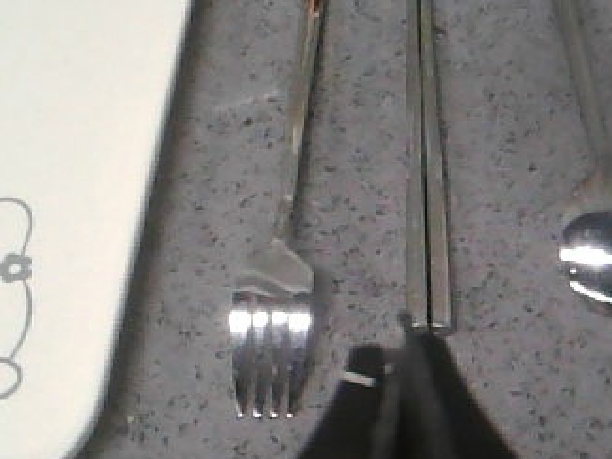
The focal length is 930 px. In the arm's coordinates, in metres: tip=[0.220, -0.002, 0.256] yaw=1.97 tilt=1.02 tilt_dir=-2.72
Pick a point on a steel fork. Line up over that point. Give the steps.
Steel fork: at (282, 259)
Spot straight below the gripper: below the picture
Offset right in the picture ≈ -0.046 m
Offset up in the picture ≈ 0.113 m
Picture right, in the arm's axes = (cos(yaw), sin(yaw)) = (cos(1.97), sin(1.97)) = (-0.389, 0.921)
Picture up, in the arm's axes = (-sin(yaw), cos(yaw)) = (-0.921, -0.389)
Move = offset right * picture right + offset up * picture up = -0.046 * (-0.389, 0.921) + 0.113 * (-0.921, -0.389) = (-0.086, -0.086) m
New position = tip + move = (0.220, -0.002) + (-0.086, -0.086) = (0.134, -0.088) m
Distance to move = sqrt((-0.086)^2 + (-0.086)^2) = 0.122 m
Lined up already (within 0.02 m)? 0.122 >= 0.02, so no
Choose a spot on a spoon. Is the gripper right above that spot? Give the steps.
Spoon: at (603, 203)
Spot straight below the gripper: below the picture
Offset right in the picture ≈ 0.060 m
Offset up in the picture ≈ 0.132 m
Picture right, in the arm's axes = (cos(yaw), sin(yaw)) = (cos(1.97), sin(1.97)) = (-0.389, 0.921)
Picture up, in the arm's axes = (-sin(yaw), cos(yaw)) = (-0.921, -0.389)
Move = offset right * picture right + offset up * picture up = 0.060 * (-0.389, 0.921) + 0.132 * (-0.921, -0.389) = (-0.145, 0.004) m
New position = tip + move = (0.220, -0.002) + (-0.145, 0.004) = (0.075, 0.002) m
Distance to move = sqrt((-0.145)^2 + 0.004^2) = 0.145 m
Lined up (within 0.02 m)? 0.145 >= 0.02, so no
